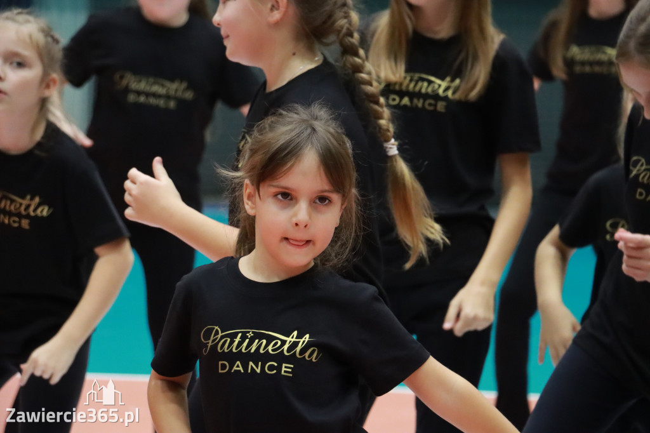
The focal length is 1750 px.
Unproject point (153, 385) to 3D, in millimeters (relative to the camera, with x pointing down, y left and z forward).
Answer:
(369, 374, 3824)

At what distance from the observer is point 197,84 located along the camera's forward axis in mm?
7336

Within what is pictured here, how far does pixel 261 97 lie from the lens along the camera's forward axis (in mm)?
4344

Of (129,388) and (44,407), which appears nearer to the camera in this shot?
(44,407)

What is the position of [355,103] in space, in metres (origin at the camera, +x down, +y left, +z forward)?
(-0.28, -0.07, 4.32)

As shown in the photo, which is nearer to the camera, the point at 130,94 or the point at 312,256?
the point at 312,256

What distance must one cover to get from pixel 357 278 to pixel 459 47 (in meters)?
1.58

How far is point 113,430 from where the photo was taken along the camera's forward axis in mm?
6797

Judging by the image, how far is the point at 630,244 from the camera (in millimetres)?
3961

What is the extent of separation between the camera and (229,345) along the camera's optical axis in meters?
3.51

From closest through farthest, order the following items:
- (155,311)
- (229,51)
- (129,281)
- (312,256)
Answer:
(312,256)
(229,51)
(155,311)
(129,281)

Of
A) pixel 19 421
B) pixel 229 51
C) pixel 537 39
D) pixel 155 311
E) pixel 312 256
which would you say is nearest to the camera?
pixel 312 256

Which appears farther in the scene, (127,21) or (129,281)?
(129,281)

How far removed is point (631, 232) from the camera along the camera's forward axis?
4.77 metres

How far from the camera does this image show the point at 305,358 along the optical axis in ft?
11.4

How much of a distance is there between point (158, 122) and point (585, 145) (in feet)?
6.11

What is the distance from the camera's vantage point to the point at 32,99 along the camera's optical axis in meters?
5.54

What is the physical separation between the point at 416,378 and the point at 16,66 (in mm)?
2482

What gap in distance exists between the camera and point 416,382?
3.48 metres

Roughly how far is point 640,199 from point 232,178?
1.21 m

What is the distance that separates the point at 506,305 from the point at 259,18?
113 inches

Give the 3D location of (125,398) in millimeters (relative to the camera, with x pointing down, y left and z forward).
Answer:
(822, 902, 7914)

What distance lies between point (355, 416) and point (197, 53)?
3.89 m
